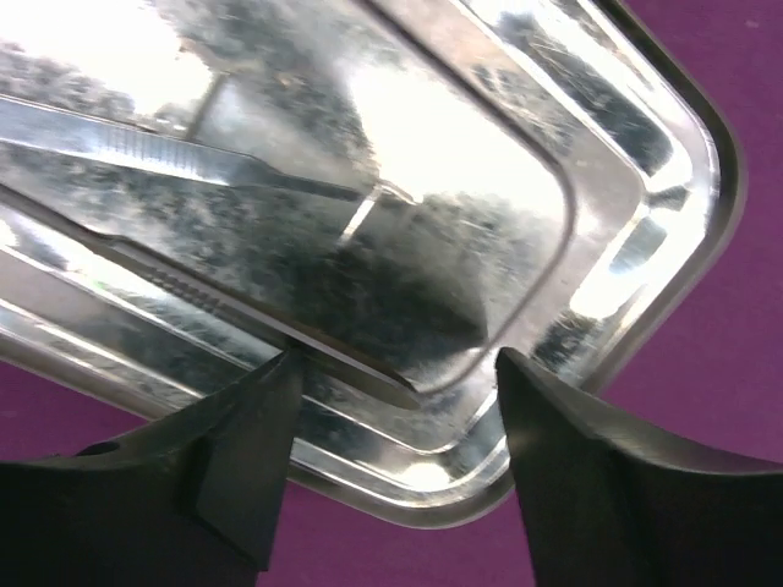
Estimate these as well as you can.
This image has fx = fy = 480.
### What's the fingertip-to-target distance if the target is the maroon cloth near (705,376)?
About 12.6 cm

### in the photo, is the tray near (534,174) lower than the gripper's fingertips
No

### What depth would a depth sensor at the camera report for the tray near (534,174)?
About 14.5 cm

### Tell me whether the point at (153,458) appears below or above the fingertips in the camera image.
Below

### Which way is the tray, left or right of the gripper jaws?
Right

